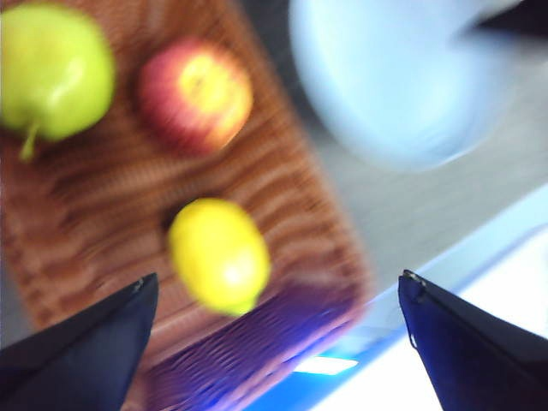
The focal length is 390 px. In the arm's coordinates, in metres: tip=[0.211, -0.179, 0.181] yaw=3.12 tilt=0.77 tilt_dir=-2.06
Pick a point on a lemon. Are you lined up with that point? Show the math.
Lemon: at (218, 255)
Spot straight below the gripper: (204, 305)
Offset right in the image ≈ 0.003 m
Offset up in the image ≈ 0.028 m
Image right, in the arm's axes = (cos(yaw), sin(yaw)) = (cos(3.12), sin(3.12)) = (-1.000, 0.022)
Image up, in the arm's axes = (-sin(yaw), cos(yaw)) = (-0.022, -1.000)
Move = offset right × image right + offset up × image up = 0.003 × (-1.000, 0.022) + 0.028 × (-0.022, -1.000) = (-0.004, -0.028) m
Target = tip + move = (0.211, -0.179) + (-0.004, -0.028) = (0.207, -0.207) m
Distance to move = √((-0.004)² + (-0.028)²) = 0.028 m
Lined up (within 0.02 m)? 0.028 ≥ 0.02, so no
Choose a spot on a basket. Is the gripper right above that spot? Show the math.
Basket: at (282, 215)
Spot straight below the gripper: (204, 305)
Offset right in the image ≈ 0.065 m
Offset up in the image ≈ 0.071 m
Image right, in the arm's axes = (cos(yaw), sin(yaw)) = (cos(3.12), sin(3.12)) = (-1.000, 0.022)
Image up, in the arm's axes = (-sin(yaw), cos(yaw)) = (-0.022, -1.000)
Move = offset right × image right + offset up × image up = 0.065 × (-1.000, 0.022) + 0.071 × (-0.022, -1.000) = (-0.067, -0.070) m
Target = tip + move = (0.211, -0.179) + (-0.067, -0.070) = (0.144, -0.249) m
Distance to move = √((-0.067)² + (-0.070)²) = 0.097 m
Lined up (within 0.02 m)? 0.097 ≥ 0.02, so no
